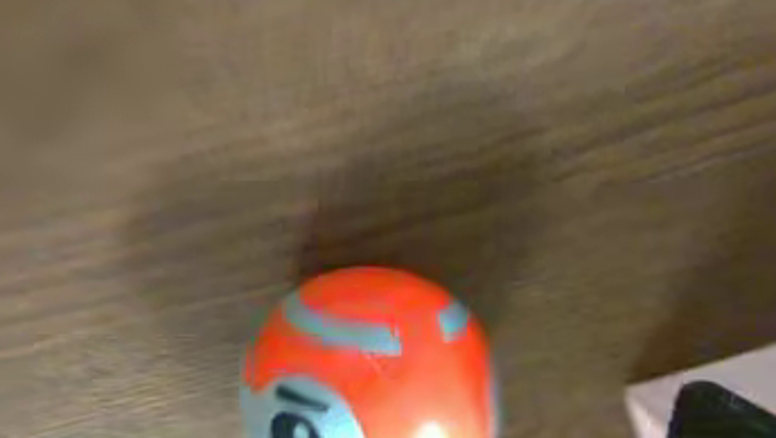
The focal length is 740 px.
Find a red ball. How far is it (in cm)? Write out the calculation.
Pixel: (371, 382)
Edge pixels: (244, 420), (494, 384)
Span in pixels = sqrt((494 - 244)**2 + (420 - 384)**2) = 253 px
True span ~ 5.8 cm
Depth = focal length * true span / span in pixels = 740 * 5.8 / 253 = 17.0 cm
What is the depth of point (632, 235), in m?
0.21
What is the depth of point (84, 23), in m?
0.21
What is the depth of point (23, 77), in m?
0.21
